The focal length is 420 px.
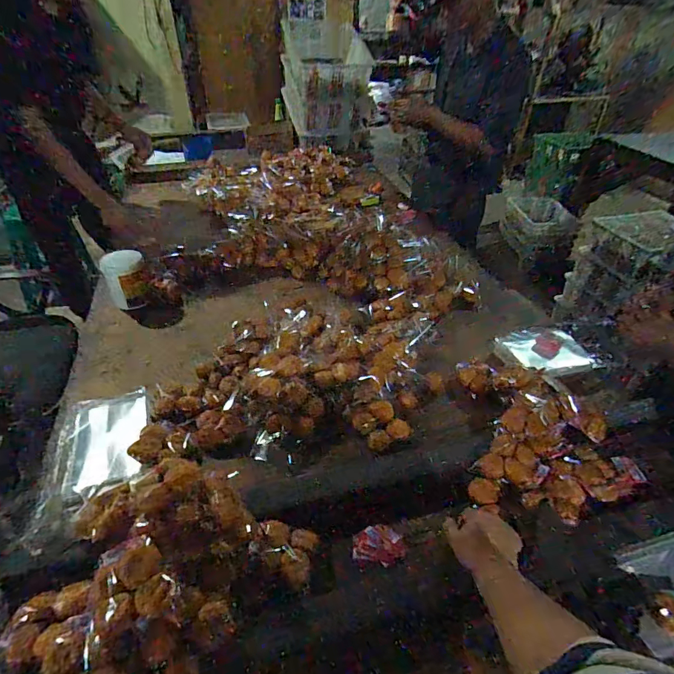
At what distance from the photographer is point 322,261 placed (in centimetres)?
134.1

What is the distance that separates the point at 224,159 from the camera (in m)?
1.991

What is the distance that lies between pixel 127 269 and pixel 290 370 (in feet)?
2.021

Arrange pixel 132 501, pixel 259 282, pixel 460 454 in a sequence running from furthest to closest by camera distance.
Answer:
pixel 259 282 → pixel 460 454 → pixel 132 501

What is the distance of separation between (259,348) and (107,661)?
594 mm

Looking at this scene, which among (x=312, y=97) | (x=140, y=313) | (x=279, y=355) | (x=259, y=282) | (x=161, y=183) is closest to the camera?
(x=279, y=355)

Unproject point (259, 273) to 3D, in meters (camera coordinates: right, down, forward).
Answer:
(-0.245, -0.203, 1.332)

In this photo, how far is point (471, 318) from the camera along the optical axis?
113.0 cm

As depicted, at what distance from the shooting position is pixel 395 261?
1.197 meters

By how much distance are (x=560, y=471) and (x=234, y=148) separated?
199.5cm

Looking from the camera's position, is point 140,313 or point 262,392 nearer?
point 262,392

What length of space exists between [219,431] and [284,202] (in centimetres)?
113.9

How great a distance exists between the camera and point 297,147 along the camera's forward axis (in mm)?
2081

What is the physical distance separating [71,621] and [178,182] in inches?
68.41

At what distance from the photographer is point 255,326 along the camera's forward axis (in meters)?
1.027

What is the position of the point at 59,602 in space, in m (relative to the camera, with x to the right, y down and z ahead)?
(-0.364, 0.348, 0.549)

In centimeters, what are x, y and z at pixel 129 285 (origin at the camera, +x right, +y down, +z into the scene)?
(-58.0, -14.3, 117.3)

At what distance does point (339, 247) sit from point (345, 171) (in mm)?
874

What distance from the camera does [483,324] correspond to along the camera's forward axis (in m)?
1.100

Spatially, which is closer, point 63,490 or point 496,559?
point 496,559

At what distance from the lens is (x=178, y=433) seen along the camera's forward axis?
0.794 metres

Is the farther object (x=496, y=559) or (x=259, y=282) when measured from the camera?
(x=259, y=282)

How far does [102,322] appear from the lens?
109.8 cm
